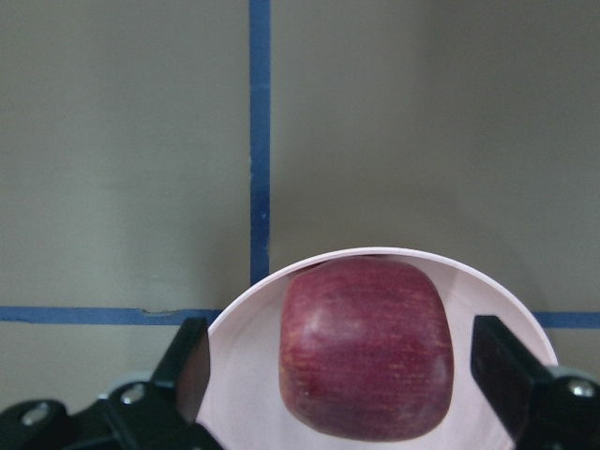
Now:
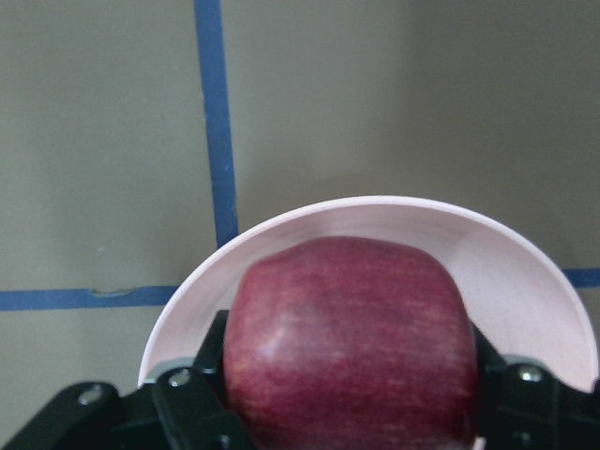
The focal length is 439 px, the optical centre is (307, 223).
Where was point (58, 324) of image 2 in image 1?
[110, 338]
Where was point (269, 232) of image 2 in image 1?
[298, 272]
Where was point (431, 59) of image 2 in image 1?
[432, 139]
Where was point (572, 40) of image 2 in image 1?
[544, 130]
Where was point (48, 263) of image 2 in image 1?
[108, 286]
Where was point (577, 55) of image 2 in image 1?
[548, 142]
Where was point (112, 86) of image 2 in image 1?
[177, 147]
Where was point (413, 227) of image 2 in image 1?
hidden
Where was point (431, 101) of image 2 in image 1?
[431, 172]
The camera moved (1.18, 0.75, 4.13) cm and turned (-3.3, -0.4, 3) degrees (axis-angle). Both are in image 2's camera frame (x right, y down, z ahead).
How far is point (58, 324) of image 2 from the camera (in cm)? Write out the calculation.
In image 1: (110, 338)
Lens distortion: small
With the camera's turn undone = (110, 338) rotated by (3.3, 0.4, -3) degrees = (122, 321)
Disparity in x = 122 - 58 = 64 px
Pixels from centre = 122 - 307 = -185 px
Depth = (focal length * move right - pixels from centre * move ahead) / disparity = (439 * 1.18 - (-185) * 4.13) / 64 = (518.02 - (-764.05)) / 64 = 1282.07 / 64 = 20.0 cm
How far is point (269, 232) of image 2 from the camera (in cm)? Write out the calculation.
In image 1: (298, 272)
Lens distortion: small
With the camera's turn undone = (298, 272) rotated by (3.3, 0.4, -3) degrees = (303, 247)
Disparity in x = 303 - 269 = 34 px
Pixels from centre = 303 - 307 = -4 px
Depth = (focal length * move right - pixels from centre * move ahead) / disparity = (439 * 1.18 - (-4) * 4.13) / 34 = (518.02 - (-16.52)) / 34 = 534.54 / 34 = 15.7 cm
